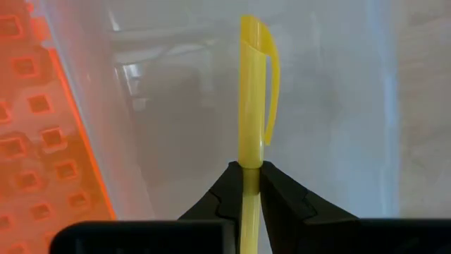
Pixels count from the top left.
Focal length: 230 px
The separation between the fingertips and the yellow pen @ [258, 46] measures 5.6 cm.
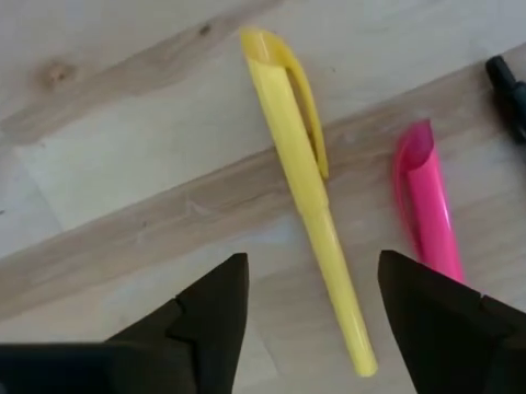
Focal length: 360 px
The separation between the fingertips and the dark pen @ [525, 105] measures 8.8 cm.
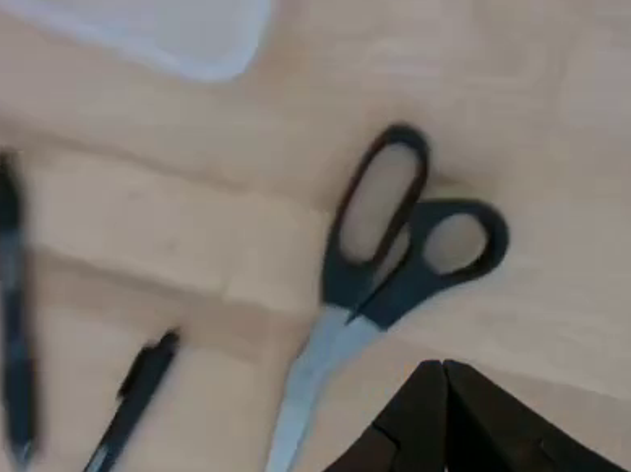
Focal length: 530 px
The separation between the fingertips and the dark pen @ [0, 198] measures 19.3 cm.
